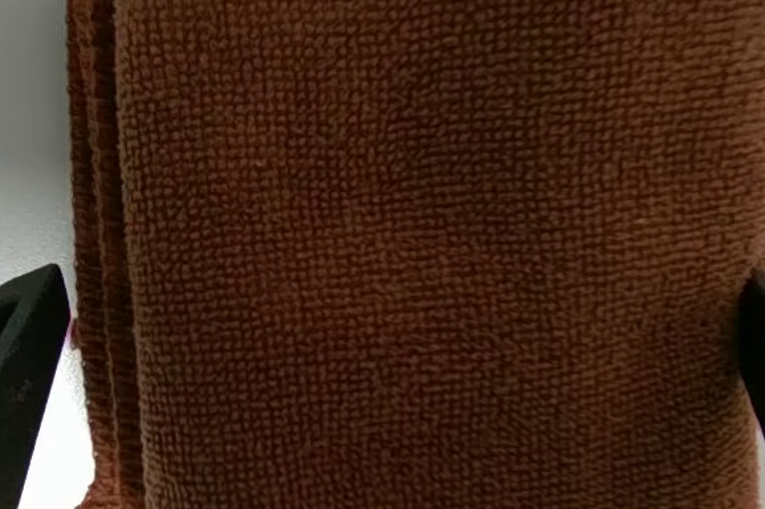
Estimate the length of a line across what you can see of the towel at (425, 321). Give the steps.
Physical span: about 9.3 cm
Opposite edges: (77, 321), (733, 321)
Span in the image = 733 - 77 = 656 px
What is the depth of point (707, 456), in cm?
12.0
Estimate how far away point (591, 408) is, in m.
0.12
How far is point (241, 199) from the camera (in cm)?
10.9
